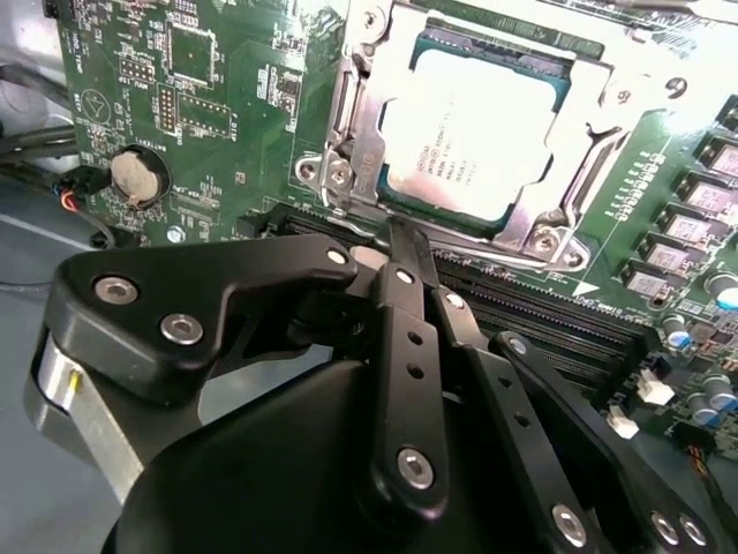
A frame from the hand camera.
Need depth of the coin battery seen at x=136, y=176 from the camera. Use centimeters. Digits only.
17.4
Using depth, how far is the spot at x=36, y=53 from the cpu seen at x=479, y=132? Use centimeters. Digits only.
18.1
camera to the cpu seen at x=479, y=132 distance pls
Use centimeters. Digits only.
13.2
